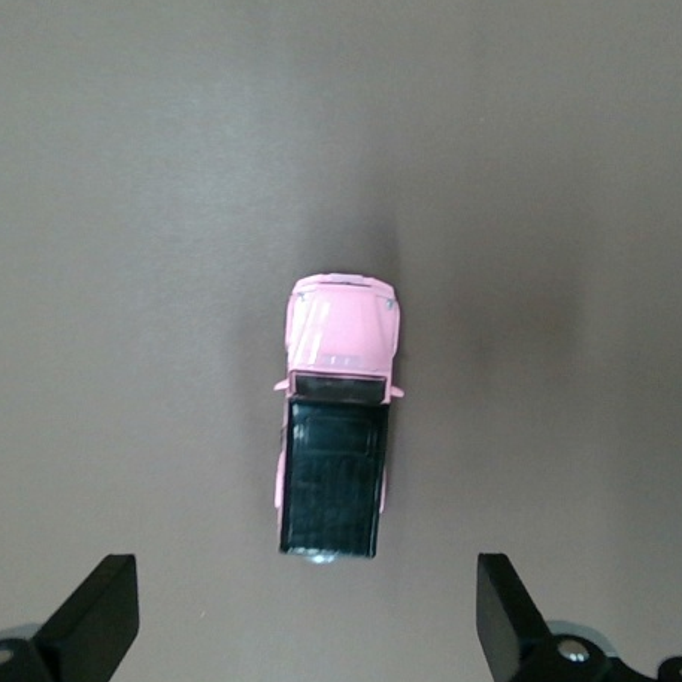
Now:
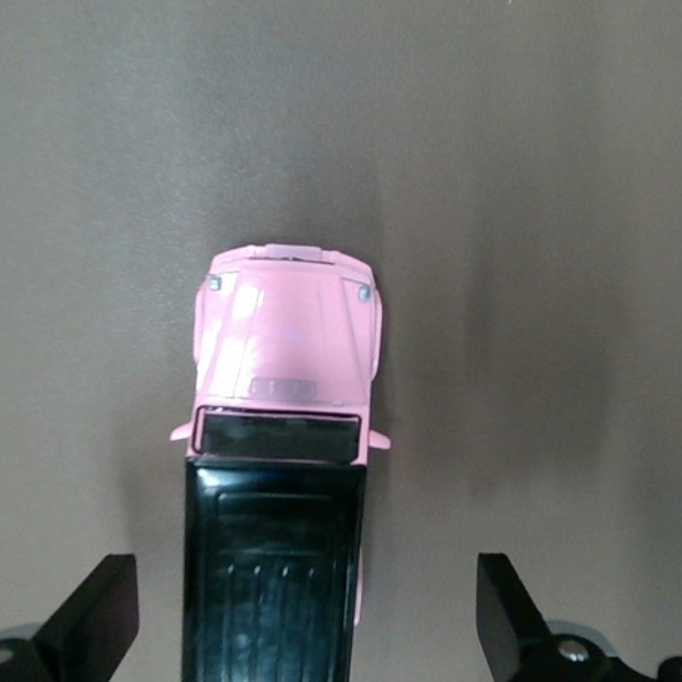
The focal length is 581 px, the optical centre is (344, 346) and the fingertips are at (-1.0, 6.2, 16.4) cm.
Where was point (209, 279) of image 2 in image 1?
[296, 295]
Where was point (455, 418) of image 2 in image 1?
[450, 385]
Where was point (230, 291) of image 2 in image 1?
[309, 302]
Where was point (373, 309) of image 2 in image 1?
[394, 314]
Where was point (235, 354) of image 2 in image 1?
[312, 339]
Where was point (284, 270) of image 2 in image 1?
[341, 290]
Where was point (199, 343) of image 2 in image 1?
[290, 333]
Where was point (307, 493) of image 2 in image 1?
[355, 418]
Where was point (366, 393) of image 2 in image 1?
[389, 364]
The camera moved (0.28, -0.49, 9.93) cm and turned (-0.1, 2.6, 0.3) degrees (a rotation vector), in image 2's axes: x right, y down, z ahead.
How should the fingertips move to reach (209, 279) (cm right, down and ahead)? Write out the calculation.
Same point in image 1: (296, 295)
Lens distortion: small
Corrected for the turn = (296, 295) rotated by (0.1, -2.6, -0.3) degrees = (269, 294)
Parallax in x = 269 − 209 = 60 px
Pixels from centre = 269 − 344 = -75 px
Depth = (focal length × move right − pixels from centre × move ahead) ÷ parallax = (581 × 0.28 − (-75) × 9.93) ÷ 60 = (162.68 − (-744.75)) ÷ 60 = 907.43 ÷ 60 = 15.1 cm
Right of the camera = (x − centre x) × depth ÷ focal length = (209 − 344) × 15.1 ÷ 581 = -3.5 cm
Down from the camera = (y − centre y) × depth ÷ focal length = (279 − 346) × 15.1 ÷ 581 = -1.7 cm
From the fingertips = (right, down, depth) − fingertips = (-3.5, -1.7, 15.1) − (-1.0, 6.2, 16.4) = (-2.5, -7.9, -1.3) cm
Between the fingers? no
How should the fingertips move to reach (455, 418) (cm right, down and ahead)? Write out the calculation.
Same point in image 1: (450, 385)
Lens distortion: small
Corrected for the turn = (450, 385) rotated by (0.1, -2.6, -0.3) degrees = (423, 383)
Parallax in y = 383 − 418 = -35 px
Pixels from centre = 383 − 346 = 37 px
Depth = (focal length × move down − pixels from centre × move ahead) ÷ parallax = (581 × (-0.49) − 37 × 9.93) ÷ (-35) = (-284.69 − 367.41) ÷ (-35) = -652.1 ÷ (-35) = 18.6 cm
Right of the camera = (x − centre x) × depth ÷ focal length = (455 − 344) × 18.6 ÷ 581 = 3.6 cm
Down from the camera = (y − centre y) × depth ÷ focal length = (418 − 346) × 18.6 ÷ 581 = 2.3 cm
From the fingertips = (right, down, depth) − fingertips = (3.6, 2.3, 18.6) − (-1.0, 6.2, 16.4) = (4.6, -3.9, 2.2) cm
Between the fingers? no
